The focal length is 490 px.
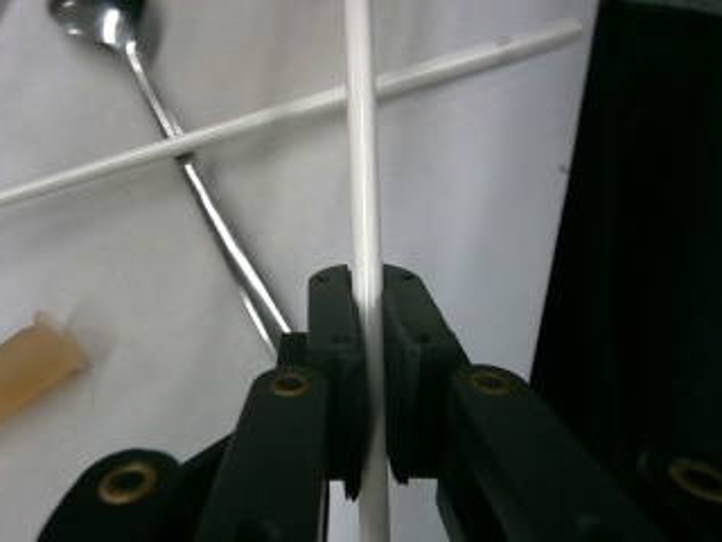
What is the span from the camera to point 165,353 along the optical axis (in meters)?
0.148

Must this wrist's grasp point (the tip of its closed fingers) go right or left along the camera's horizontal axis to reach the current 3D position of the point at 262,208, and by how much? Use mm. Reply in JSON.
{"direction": "left", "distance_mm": 33}

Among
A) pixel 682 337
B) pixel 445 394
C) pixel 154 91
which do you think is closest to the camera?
pixel 445 394

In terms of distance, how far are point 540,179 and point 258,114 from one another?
0.100 metres

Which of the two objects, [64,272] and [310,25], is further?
[310,25]

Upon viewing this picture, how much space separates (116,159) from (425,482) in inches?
5.54

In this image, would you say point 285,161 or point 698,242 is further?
point 698,242

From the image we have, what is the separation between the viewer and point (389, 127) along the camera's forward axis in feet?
0.570

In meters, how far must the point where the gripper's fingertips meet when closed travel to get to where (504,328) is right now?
0.063

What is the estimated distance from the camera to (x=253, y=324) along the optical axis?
0.153 metres

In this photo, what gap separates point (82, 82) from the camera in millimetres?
172

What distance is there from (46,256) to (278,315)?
0.081m

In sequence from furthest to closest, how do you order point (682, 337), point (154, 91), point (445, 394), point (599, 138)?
point (599, 138), point (682, 337), point (154, 91), point (445, 394)

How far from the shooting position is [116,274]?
154 millimetres

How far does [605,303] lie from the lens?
20.8cm

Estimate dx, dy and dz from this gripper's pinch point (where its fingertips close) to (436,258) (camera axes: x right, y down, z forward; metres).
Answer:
(0.024, -0.012, 0.048)

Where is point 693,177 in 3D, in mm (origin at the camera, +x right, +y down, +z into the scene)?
(139, -39, 216)

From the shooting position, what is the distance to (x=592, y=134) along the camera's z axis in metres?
0.223

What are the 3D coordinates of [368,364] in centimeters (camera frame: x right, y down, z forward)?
(0.1, 1.8, 9.2)

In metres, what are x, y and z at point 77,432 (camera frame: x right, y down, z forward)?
(-0.085, 0.049, 0.140)

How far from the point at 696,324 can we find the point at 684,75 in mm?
137

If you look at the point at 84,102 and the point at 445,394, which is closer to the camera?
the point at 445,394

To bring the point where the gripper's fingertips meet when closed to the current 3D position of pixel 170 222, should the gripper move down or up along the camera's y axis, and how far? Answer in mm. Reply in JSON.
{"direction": "up", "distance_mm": 24}

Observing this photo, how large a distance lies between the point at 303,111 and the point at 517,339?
10.5 centimetres

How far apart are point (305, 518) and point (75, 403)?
0.127 metres

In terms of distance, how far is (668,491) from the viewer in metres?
0.056

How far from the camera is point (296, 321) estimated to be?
0.503ft
